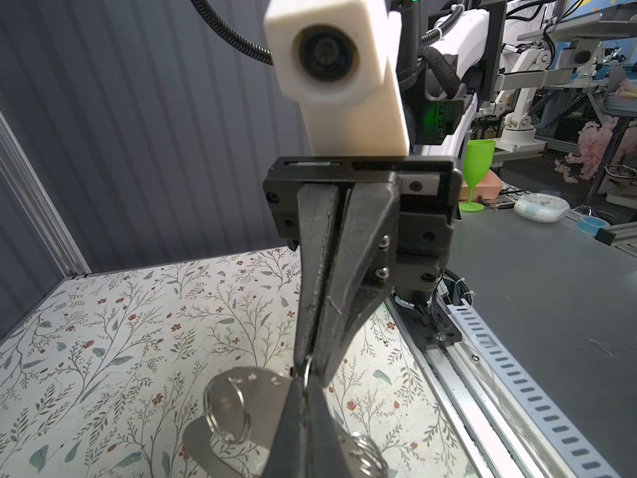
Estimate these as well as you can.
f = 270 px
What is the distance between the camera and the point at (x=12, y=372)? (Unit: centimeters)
Roughly 40.9 cm.

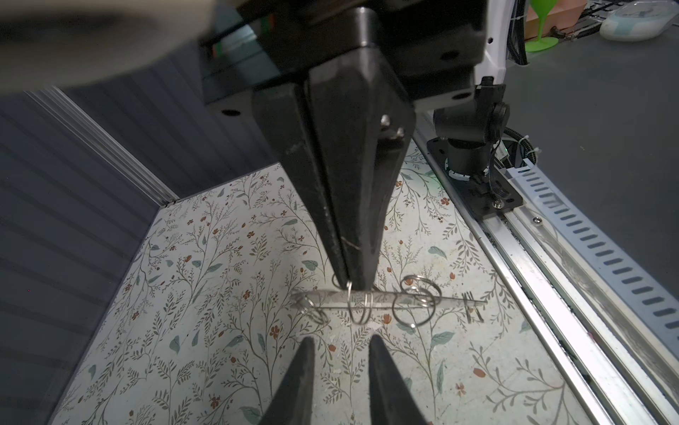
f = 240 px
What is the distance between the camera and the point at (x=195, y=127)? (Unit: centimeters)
Roughly 62.0 cm.

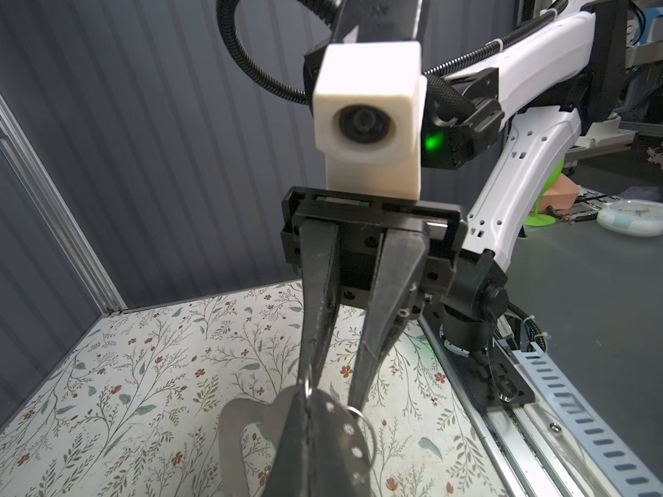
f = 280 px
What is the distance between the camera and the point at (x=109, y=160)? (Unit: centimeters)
Roughly 55.8 cm.

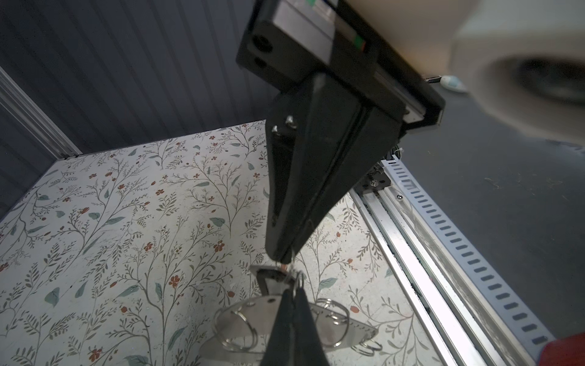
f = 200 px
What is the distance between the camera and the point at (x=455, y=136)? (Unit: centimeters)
Roughly 48.6 cm.

